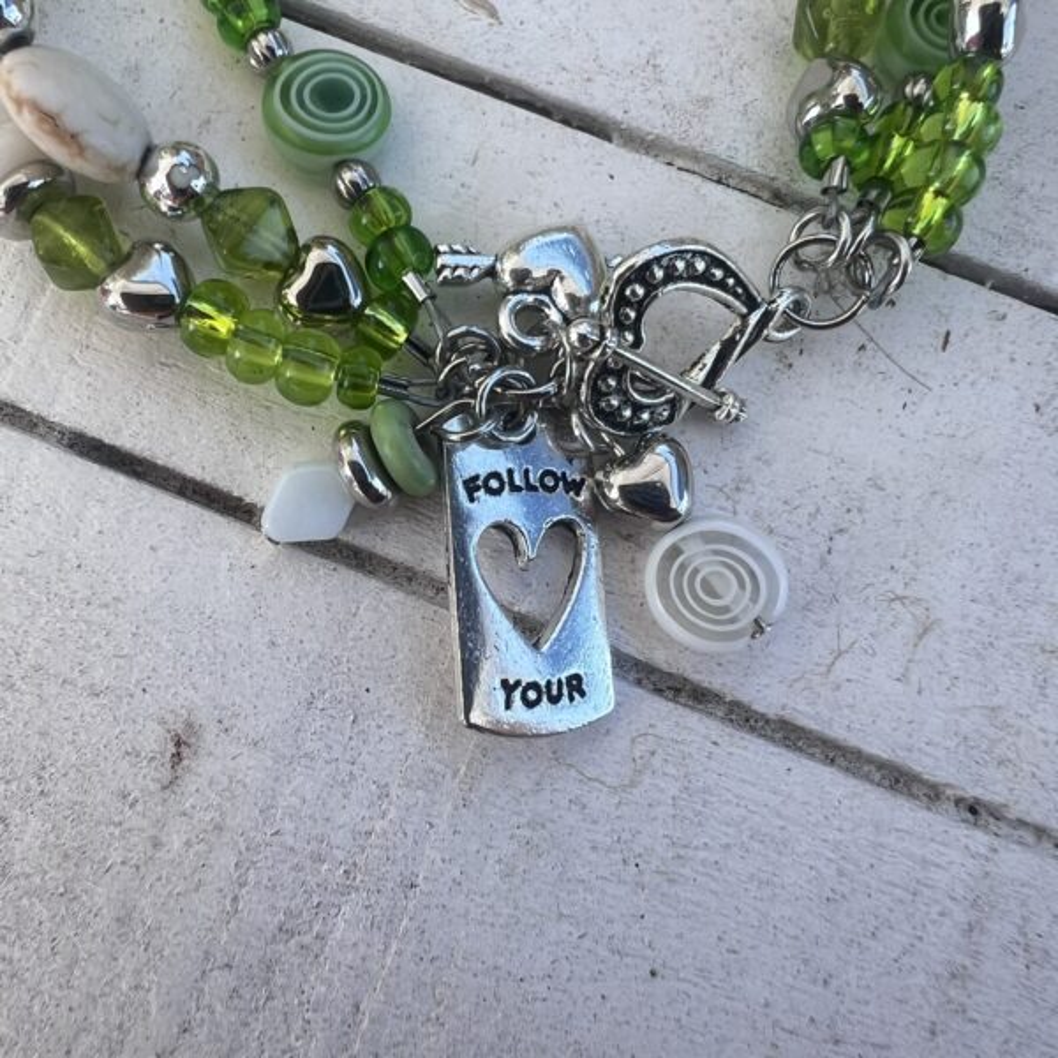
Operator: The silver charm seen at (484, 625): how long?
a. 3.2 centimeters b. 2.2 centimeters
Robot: b.
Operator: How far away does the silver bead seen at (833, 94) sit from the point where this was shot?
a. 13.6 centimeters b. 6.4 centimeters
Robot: a.
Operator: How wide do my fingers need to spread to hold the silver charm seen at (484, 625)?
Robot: 1.1 centimeters
